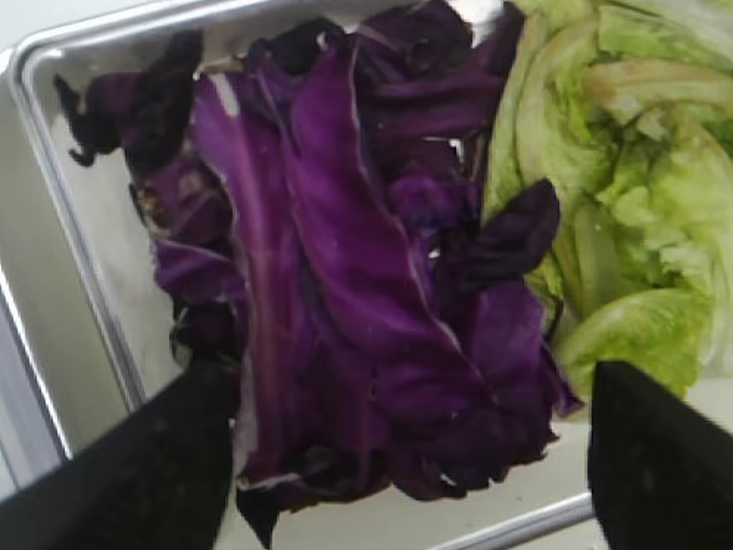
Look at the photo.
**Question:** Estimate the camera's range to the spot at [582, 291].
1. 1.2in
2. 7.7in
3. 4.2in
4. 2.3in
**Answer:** 2

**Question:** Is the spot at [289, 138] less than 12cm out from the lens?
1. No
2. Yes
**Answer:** 1

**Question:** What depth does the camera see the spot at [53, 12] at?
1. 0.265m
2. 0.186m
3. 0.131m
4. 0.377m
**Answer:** 2

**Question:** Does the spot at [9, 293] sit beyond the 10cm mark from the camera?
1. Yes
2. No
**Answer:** 1

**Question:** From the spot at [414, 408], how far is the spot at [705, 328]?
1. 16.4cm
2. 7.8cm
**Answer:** 2

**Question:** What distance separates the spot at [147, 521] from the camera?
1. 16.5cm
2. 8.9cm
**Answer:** 2

